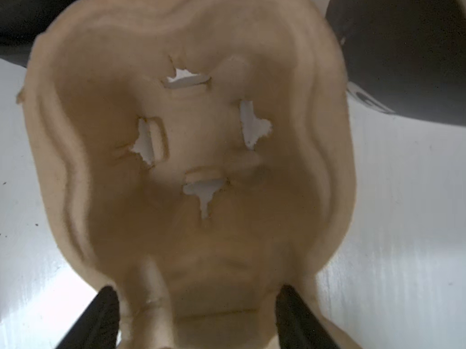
Measured only along the gripper's pointing direction, how far away from the fingertips is the pulp carrier at (195, 134)? Use meters. A rough figure will do.
Answer: Roughly 0.06 m ahead of the tips.
Self-check: in my camera frame, up or down to aim at the pulp carrier at (195, 134)?
Answer: Up from the camera's view.
